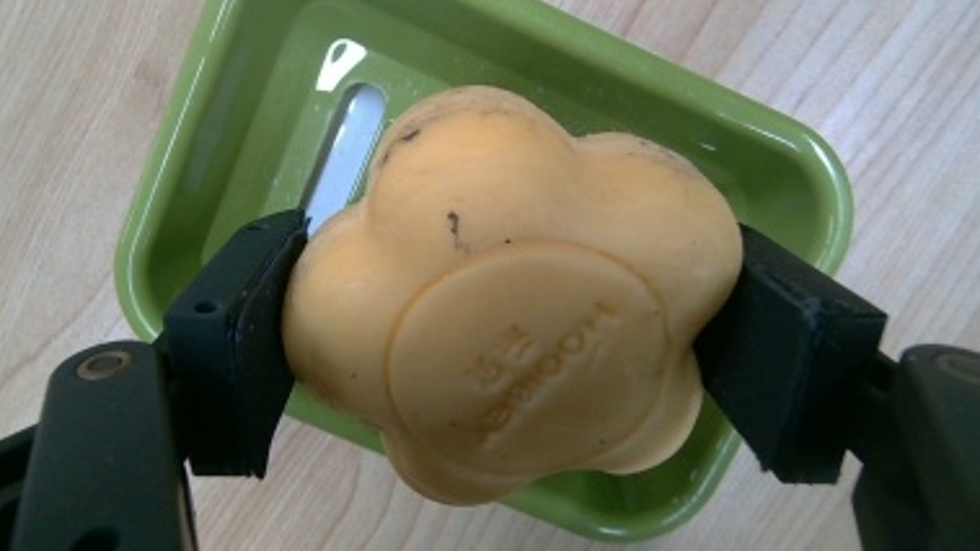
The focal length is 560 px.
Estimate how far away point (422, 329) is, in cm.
6.7
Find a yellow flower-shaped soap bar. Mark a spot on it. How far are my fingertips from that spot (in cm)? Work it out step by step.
Where the fingertips would meet: pixel (482, 272), depth ≈ 11.2 cm
Yellow flower-shaped soap bar: pixel (510, 288), depth ≈ 6.5 cm
Forward = object depth - fingertip depth = 6.5 - 11.2 = -4.7 cm
Right of the fingertips ≈ -0.1 cm
Down from the fingertips ≈ -0.1 cm
Distance = √(forward² + right² + down²) = √((-4.7)² + (-0.1)² + (-0.1)²) = 4.7 cm
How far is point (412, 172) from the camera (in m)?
0.067
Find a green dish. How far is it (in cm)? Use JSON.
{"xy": [409, 14], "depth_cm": 10.8}
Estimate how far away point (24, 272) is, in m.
0.143
